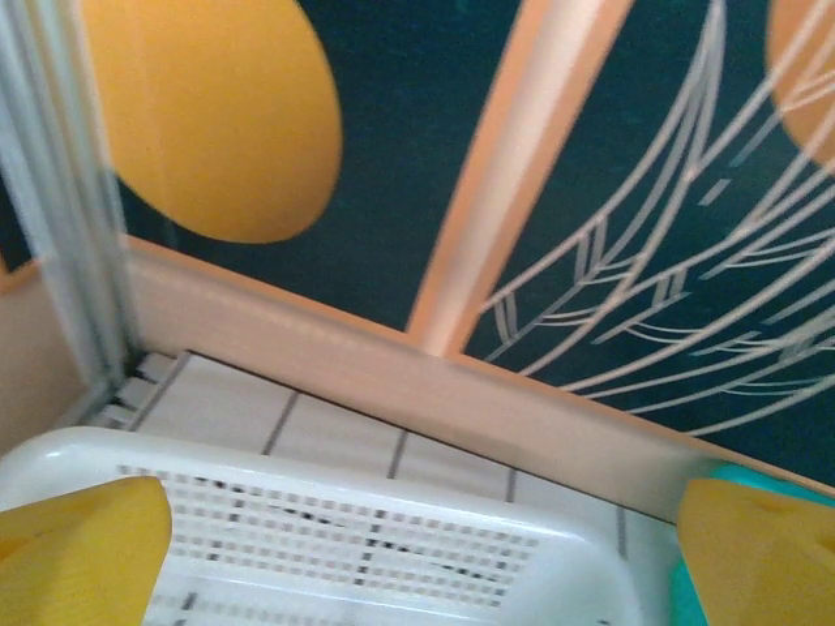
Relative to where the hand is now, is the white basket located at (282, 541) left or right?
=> left
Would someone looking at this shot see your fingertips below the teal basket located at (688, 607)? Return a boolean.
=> false
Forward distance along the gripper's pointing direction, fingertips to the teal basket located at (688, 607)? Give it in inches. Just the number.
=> 6.6
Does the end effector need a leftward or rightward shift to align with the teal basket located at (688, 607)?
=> right
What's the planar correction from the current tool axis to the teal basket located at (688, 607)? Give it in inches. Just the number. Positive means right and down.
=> (7.6, 10.9)
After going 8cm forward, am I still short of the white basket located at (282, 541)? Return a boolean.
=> true
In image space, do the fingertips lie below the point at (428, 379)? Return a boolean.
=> true
